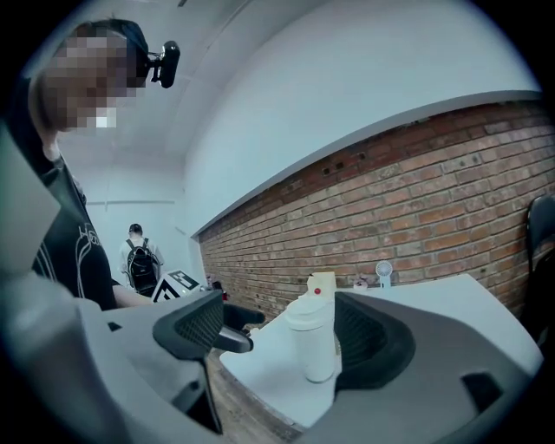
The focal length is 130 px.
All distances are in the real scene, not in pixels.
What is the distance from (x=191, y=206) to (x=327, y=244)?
197.7 centimetres

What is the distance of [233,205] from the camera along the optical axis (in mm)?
1007

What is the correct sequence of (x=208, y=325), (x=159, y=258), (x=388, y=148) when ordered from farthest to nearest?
(x=159, y=258), (x=388, y=148), (x=208, y=325)

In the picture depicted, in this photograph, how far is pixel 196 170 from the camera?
1.597 meters

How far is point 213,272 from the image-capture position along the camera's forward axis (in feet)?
5.496

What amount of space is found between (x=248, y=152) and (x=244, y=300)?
132.1cm

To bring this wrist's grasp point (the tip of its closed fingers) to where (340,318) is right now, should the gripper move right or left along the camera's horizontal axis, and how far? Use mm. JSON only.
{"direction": "right", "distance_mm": 48}

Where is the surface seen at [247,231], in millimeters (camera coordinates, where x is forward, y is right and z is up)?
(1087, -258, -66)

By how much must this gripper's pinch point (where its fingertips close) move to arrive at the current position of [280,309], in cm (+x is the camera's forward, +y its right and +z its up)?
(77.3, 2.6, -58.3)

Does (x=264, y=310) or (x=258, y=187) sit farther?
(x=264, y=310)

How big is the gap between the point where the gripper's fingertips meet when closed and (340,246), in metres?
0.591

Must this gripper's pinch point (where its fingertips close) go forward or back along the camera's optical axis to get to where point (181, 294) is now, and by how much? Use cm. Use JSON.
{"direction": "forward", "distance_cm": 4.9}

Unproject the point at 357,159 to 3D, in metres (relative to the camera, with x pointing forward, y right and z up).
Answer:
(0.521, 0.373, 0.305)

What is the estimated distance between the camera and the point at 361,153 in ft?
1.662

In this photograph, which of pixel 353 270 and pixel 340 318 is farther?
pixel 353 270

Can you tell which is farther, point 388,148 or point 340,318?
point 388,148

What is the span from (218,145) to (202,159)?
1.605 feet

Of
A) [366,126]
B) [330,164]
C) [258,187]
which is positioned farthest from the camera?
[258,187]

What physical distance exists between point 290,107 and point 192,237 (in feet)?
7.127

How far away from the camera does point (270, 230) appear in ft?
2.972

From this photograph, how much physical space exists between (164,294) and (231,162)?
1.038 m

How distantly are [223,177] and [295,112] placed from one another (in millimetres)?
775

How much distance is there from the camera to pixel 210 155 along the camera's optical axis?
49.57 inches

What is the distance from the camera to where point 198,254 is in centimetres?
199.2

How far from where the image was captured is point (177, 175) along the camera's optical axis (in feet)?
6.705

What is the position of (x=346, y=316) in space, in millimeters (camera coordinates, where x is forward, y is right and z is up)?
(65, 42, -57)

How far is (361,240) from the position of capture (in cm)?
53.9
